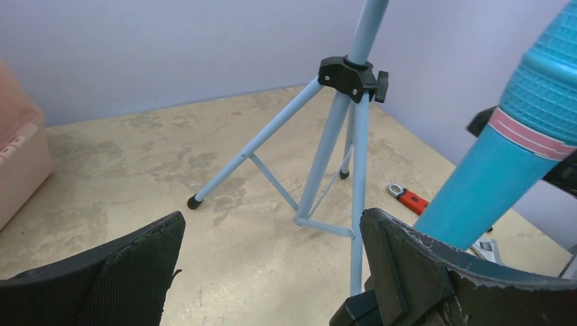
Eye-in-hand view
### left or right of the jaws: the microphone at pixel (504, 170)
right

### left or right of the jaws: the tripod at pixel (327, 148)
right

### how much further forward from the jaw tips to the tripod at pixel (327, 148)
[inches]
about 6.8in

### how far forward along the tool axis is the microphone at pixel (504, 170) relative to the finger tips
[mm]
about 11mm

